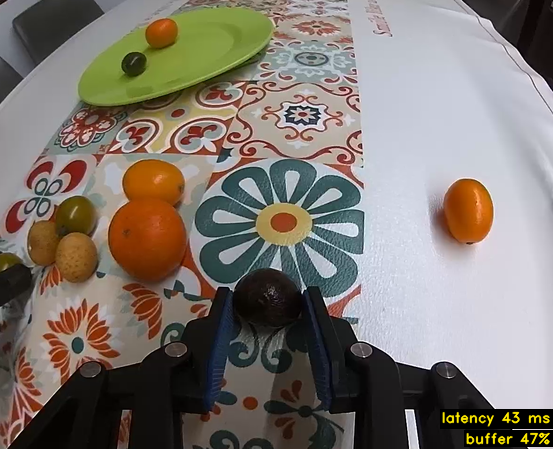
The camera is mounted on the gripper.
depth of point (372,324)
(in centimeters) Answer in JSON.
{"estimate_cm": 12.3}

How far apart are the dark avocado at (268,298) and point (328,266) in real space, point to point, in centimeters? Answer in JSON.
{"estimate_cm": 4.1}

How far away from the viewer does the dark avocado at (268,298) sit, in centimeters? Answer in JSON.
{"estimate_cm": 11.2}

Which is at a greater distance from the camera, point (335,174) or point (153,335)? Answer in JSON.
{"estimate": "point (335,174)"}

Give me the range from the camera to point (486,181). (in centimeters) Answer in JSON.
{"estimate_cm": 16.0}

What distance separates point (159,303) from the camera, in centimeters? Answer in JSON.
{"estimate_cm": 13.4}

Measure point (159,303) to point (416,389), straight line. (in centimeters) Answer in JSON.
{"estimate_cm": 12.0}

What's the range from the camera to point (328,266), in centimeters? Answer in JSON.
{"estimate_cm": 13.9}

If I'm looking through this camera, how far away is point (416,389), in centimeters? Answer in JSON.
{"estimate_cm": 6.3}

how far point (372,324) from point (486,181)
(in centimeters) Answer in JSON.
{"estimate_cm": 12.9}

